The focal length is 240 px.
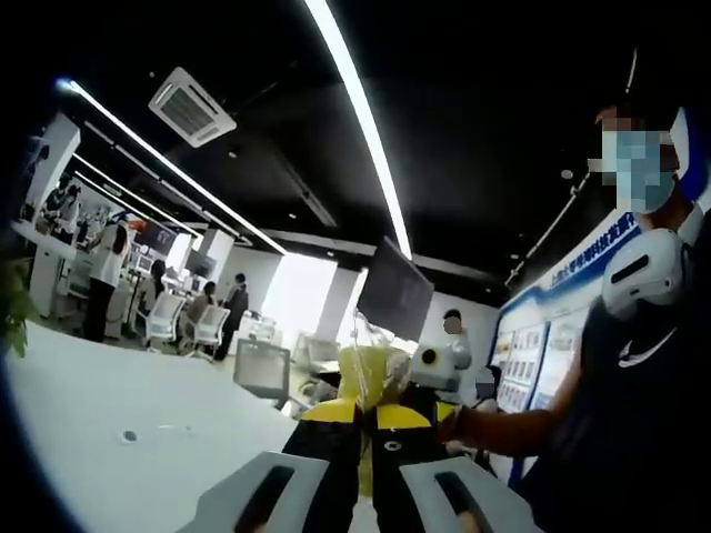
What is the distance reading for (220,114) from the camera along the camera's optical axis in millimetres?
1282

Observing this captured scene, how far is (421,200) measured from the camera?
8.859 ft

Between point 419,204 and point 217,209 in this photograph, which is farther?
point 217,209

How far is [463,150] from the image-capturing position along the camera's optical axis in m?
1.75

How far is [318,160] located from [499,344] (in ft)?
12.29

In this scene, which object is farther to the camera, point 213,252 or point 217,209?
point 213,252

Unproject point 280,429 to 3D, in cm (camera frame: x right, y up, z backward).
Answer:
(-32.5, -53.4, -72.4)

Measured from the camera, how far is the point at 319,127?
6.377 ft

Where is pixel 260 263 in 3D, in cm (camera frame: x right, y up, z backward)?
(-279.0, 61.6, -571.2)

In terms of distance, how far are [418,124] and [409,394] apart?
6.813 feet

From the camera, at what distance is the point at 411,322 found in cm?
119.1

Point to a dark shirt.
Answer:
[633, 422]

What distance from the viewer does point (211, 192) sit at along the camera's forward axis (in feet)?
10.76

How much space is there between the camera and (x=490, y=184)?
79.65 inches

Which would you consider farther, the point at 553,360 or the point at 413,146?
the point at 413,146

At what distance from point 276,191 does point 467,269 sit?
10.785 ft

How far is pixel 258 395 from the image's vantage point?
1285 millimetres

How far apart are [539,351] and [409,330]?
165.4 cm

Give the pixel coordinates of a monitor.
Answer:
(394, 291)
